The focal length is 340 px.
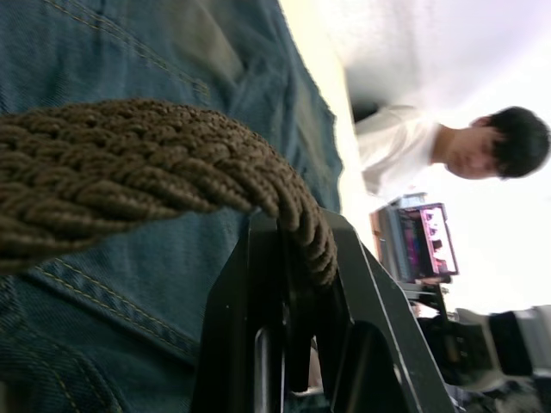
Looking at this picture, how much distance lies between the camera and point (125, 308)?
0.144m

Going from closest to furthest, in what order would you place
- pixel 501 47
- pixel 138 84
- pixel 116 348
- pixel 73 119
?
pixel 73 119 < pixel 116 348 < pixel 138 84 < pixel 501 47

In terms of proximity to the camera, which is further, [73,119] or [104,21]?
[104,21]

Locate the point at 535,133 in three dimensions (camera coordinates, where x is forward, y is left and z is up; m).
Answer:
(0.848, -0.661, 0.181)

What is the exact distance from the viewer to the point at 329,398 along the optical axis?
0.065 metres

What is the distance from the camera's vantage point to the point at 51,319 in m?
0.122

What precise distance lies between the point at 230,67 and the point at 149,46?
8.8 cm

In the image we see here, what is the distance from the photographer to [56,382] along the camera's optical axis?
11.6 centimetres

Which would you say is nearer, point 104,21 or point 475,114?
point 104,21

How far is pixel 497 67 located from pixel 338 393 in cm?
109.6

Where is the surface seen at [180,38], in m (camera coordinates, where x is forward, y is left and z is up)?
(0.229, 0.065, 0.114)

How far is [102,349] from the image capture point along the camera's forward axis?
0.437ft

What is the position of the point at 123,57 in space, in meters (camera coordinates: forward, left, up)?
(0.182, 0.083, 0.080)

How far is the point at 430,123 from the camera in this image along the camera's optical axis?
0.941 meters

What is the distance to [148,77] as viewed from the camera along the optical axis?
201 mm

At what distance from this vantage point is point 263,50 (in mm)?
328

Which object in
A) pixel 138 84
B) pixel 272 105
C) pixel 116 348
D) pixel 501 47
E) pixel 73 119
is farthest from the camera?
pixel 501 47

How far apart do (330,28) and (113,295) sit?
0.723 m

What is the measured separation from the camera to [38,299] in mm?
120

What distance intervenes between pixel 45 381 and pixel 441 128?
1.061 meters

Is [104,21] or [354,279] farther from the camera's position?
[104,21]

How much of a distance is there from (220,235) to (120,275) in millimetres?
75

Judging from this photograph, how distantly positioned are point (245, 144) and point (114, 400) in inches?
4.74
